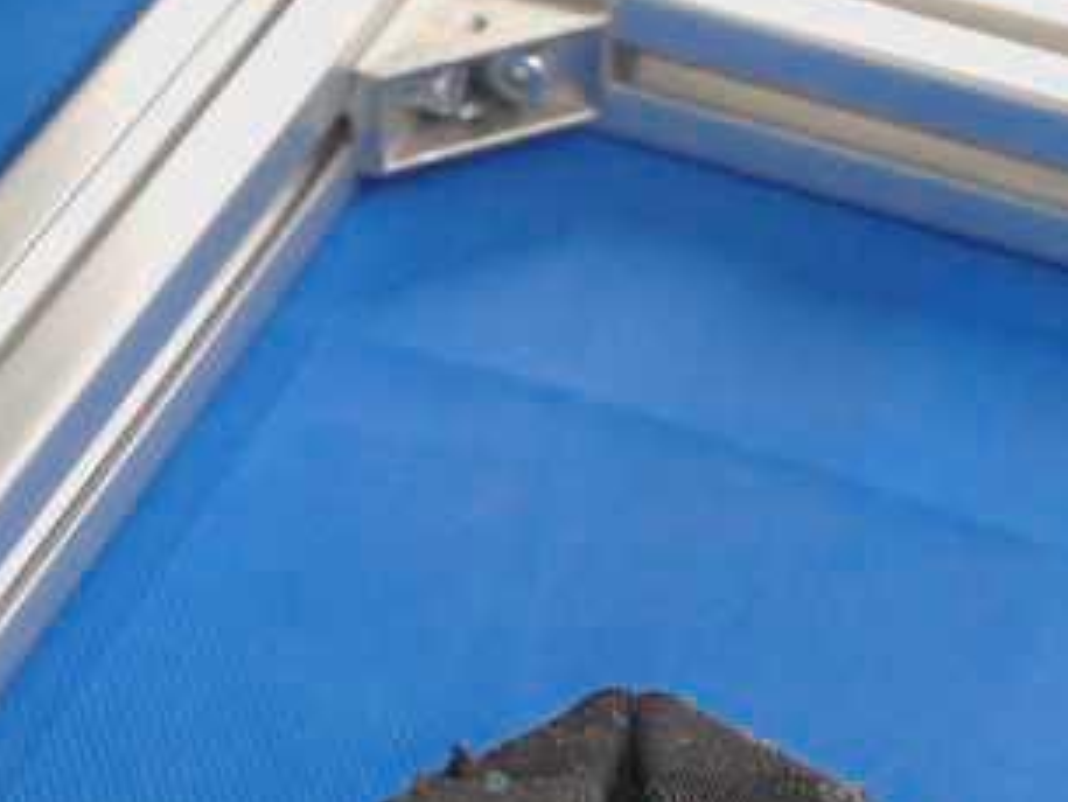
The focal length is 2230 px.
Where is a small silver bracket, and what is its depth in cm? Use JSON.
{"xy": [481, 68], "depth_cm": 34.4}
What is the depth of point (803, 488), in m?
0.31
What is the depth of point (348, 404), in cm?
31.6
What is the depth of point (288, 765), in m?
0.28
